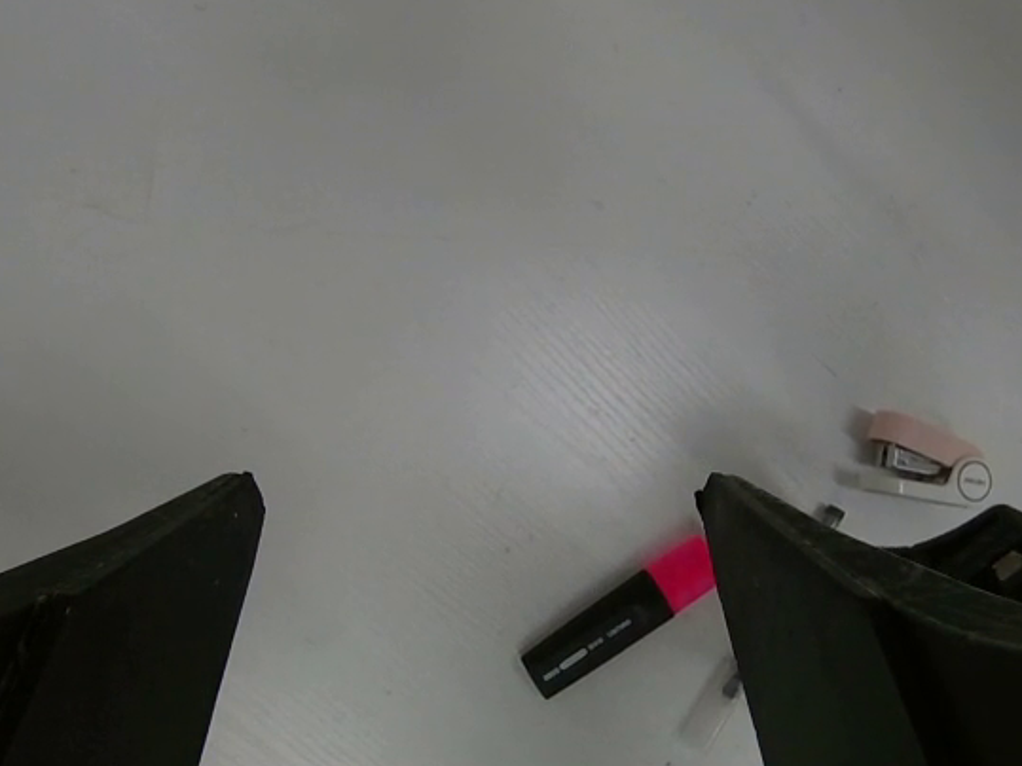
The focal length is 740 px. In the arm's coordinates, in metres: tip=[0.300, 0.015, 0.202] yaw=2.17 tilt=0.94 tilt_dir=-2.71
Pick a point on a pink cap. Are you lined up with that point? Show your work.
Pink cap: at (683, 573)
Spot straight below the gripper: (402, 459)
Error right in the image ≈ 0.131 m
Error up in the image ≈ -0.056 m
Image right, in the arm's axes = (cos(yaw), sin(yaw)) = (cos(2.17), sin(2.17)) = (-0.564, 0.826)
Image up, in the arm's axes = (-sin(yaw), cos(yaw)) = (-0.826, -0.564)
Move = error right * image right + error up * image up = 0.131 * (-0.564, 0.826) + (-0.056) * (-0.826, -0.564) = (-0.028, 0.140) m
New position = tip + move = (0.300, 0.015) + (-0.028, 0.140) = (0.272, 0.155) m
Length of the move = sqrt((-0.028)^2 + 0.140^2) = 0.143 m
Lined up (within 0.02 m)? 0.143 >= 0.02, so no
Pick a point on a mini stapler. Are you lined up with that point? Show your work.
Mini stapler: at (924, 463)
Spot straight below the gripper: (402, 459)
Error right in the image ≈ 0.260 m
Error up in the image ≈ -0.006 m
Image right, in the arm's axes = (cos(yaw), sin(yaw)) = (cos(2.17), sin(2.17)) = (-0.564, 0.826)
Image up, in the arm's axes = (-sin(yaw), cos(yaw)) = (-0.826, -0.564)
Move = error right * image right + error up * image up = 0.260 * (-0.564, 0.826) + (-0.006) * (-0.826, -0.564) = (-0.142, 0.218) m
New position = tip + move = (0.300, 0.015) + (-0.142, 0.218) = (0.158, 0.233) m
Length of the move = sqrt((-0.142)^2 + 0.218^2) = 0.260 m
Lined up (within 0.02 m)? 0.260 >= 0.02, so no
